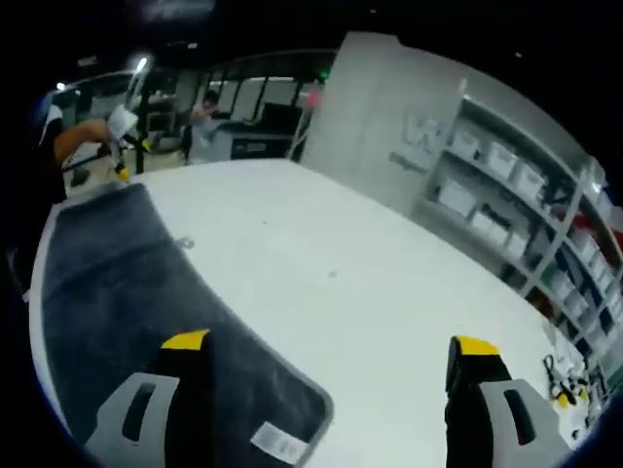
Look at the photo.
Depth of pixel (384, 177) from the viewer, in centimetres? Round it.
234
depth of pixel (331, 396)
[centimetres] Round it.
19
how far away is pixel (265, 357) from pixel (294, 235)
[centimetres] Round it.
29
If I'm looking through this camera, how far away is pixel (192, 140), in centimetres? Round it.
215
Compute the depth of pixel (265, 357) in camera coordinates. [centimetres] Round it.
21
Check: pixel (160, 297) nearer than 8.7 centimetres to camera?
no
